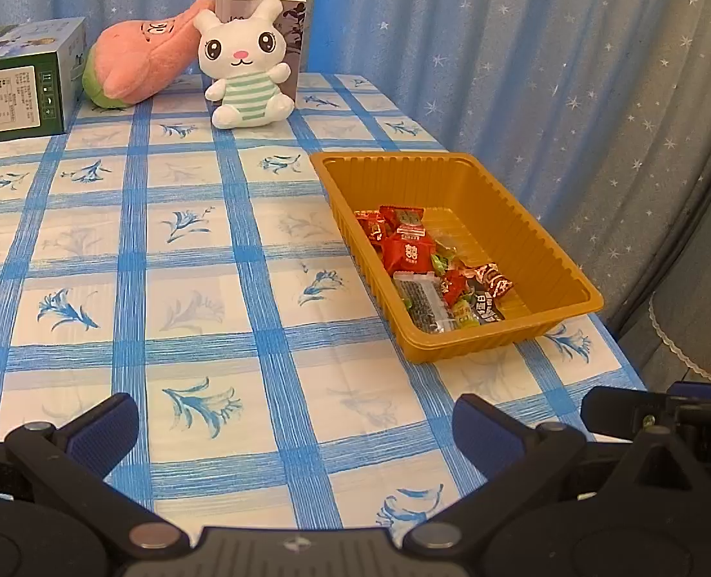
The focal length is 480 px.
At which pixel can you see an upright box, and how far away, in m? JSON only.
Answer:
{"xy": [287, 18], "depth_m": 0.631}

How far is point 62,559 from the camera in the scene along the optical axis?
47mm

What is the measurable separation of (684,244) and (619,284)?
0.837ft

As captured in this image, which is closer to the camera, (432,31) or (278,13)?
(278,13)

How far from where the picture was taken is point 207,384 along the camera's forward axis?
0.350 meters

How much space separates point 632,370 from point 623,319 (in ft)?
3.758

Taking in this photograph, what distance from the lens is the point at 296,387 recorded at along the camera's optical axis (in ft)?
1.201

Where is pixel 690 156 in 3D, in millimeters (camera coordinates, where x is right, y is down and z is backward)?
(923, -345, -1044)

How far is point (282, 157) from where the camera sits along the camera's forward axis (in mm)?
610

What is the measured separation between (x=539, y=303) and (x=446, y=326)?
12.8cm

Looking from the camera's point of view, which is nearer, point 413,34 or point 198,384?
point 198,384

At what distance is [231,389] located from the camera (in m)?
0.352

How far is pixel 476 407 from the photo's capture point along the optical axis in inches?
4.92

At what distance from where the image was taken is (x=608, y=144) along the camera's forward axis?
44.06 inches

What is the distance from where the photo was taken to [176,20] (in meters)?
0.621

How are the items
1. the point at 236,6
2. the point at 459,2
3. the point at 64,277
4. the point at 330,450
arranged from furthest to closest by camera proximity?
the point at 459,2 > the point at 236,6 > the point at 64,277 > the point at 330,450

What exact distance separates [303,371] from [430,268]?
17.8 cm

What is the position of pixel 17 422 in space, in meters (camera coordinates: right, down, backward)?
(-0.244, 0.101, -0.280)
